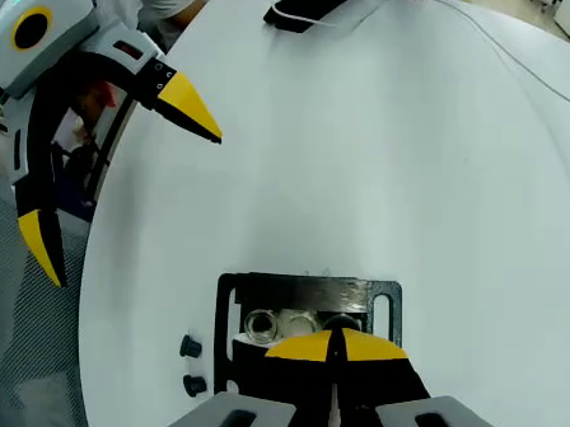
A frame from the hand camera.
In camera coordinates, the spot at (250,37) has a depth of 31.9 cm.
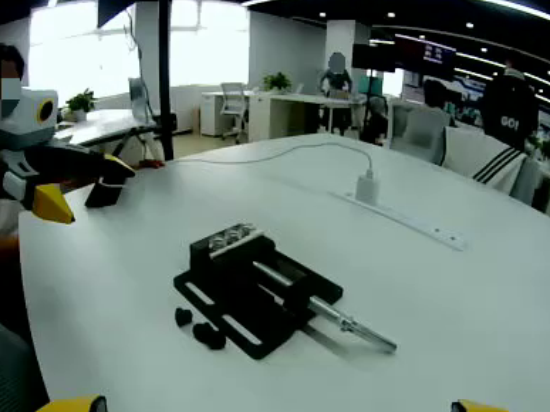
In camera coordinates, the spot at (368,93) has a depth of 333.9 cm.
